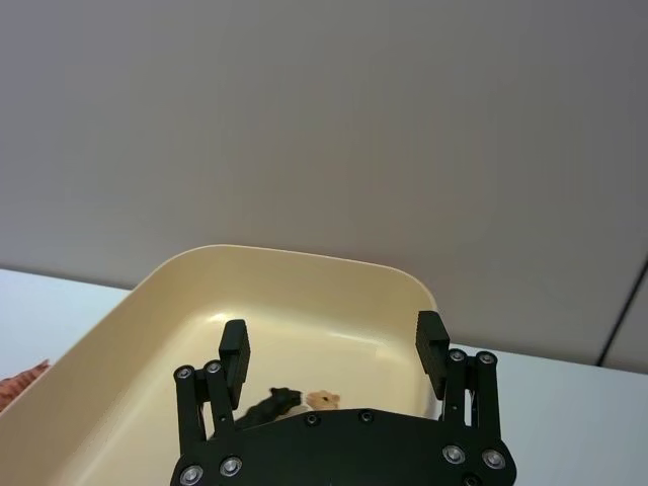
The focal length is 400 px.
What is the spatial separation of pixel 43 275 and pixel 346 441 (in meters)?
0.544

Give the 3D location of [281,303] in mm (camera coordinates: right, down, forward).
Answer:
(-44, 60, 393)

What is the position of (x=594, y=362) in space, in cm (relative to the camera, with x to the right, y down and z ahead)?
(23.6, 10.6, 34.7)

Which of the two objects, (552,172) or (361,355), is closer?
(552,172)

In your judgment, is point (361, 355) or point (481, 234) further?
point (361, 355)

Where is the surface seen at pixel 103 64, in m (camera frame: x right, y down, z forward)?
(-0.179, -0.143, 0.316)

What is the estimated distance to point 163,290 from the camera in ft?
1.205

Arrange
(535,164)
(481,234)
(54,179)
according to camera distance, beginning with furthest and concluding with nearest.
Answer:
1. (54,179)
2. (481,234)
3. (535,164)

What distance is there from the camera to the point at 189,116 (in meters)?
0.320

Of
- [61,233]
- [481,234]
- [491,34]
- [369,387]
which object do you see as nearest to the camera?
[491,34]

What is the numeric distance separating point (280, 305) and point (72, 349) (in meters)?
0.177

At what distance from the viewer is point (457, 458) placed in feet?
0.333

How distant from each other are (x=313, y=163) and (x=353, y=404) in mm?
200

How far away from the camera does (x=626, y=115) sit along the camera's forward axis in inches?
9.31

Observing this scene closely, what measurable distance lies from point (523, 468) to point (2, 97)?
0.535 m

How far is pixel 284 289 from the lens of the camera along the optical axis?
38.2 cm

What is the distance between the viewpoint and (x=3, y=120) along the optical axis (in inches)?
14.94

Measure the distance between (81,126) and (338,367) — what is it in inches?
12.58

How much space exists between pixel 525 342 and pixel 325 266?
0.194m

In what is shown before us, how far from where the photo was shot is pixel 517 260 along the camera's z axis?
31.3cm

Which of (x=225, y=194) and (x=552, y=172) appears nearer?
(x=552, y=172)

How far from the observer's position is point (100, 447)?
0.306m

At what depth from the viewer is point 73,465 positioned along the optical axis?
0.289 m
